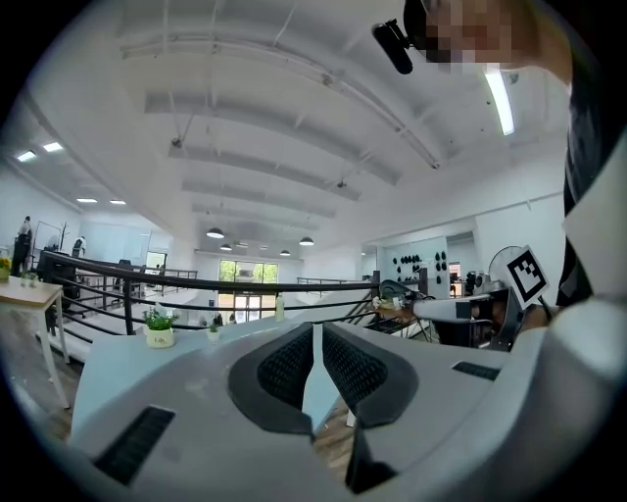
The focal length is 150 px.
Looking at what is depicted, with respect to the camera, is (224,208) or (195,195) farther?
(224,208)

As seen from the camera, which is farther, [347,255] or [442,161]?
[347,255]

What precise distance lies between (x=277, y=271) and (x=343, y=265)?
3136 millimetres

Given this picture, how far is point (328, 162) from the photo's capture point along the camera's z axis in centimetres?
339.2

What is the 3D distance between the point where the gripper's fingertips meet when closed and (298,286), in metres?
1.371

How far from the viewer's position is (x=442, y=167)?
250.5 centimetres

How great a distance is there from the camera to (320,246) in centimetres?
643.3

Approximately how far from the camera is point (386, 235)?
3.818 meters

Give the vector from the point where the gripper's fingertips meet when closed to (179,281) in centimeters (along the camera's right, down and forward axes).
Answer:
(-112.2, 20.3, 82.9)

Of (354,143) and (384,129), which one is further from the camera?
(354,143)

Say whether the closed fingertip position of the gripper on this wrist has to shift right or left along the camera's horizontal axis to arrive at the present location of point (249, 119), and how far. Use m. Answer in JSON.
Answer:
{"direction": "left", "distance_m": 1.177}

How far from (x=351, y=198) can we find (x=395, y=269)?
10.463 feet

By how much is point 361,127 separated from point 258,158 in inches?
99.53

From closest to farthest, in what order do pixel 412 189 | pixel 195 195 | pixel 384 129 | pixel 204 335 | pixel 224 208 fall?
pixel 204 335, pixel 384 129, pixel 412 189, pixel 195 195, pixel 224 208

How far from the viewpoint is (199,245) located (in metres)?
5.626

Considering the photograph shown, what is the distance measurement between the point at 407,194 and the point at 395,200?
371mm

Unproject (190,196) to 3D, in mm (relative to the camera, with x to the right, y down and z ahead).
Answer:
(-4460, -1907, 4136)

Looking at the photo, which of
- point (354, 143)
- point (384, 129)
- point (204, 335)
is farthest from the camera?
point (354, 143)

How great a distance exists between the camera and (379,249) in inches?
231.07

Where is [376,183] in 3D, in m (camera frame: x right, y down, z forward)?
(1.750, -1.953, 3.955)

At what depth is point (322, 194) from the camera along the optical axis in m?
4.734

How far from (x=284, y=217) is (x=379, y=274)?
429.3cm

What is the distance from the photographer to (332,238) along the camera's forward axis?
586.5 centimetres

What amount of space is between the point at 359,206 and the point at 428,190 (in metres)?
2.349

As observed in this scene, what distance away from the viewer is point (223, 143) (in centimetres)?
261.5

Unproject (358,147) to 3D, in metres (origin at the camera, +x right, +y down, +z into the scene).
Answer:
(0.891, -2.229, 2.771)

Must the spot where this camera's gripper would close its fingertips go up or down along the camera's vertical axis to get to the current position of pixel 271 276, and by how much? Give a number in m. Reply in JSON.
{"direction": "down", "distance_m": 1.133}
